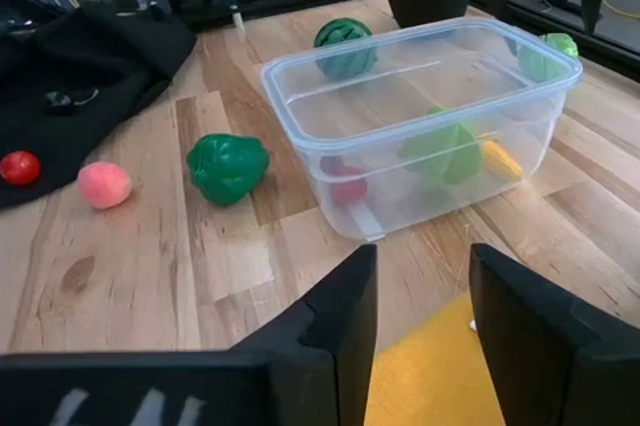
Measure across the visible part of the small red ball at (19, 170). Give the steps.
Physical size ≈ 2.7 cm
Edges: (19, 150), (19, 185)
Size in pixels = 185 - 150 = 35 px
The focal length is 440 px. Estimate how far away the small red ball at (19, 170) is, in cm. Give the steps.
Distance from the camera = focal length * physical size / size in pixels = 440 * 2.7 / 35 = 33.9 cm
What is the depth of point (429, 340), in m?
0.189
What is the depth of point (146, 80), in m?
0.445
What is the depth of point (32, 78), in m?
0.465
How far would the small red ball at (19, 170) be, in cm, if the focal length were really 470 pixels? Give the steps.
Distance from the camera = focal length * physical size / size in pixels = 470 * 2.7 / 35 = 36.3 cm
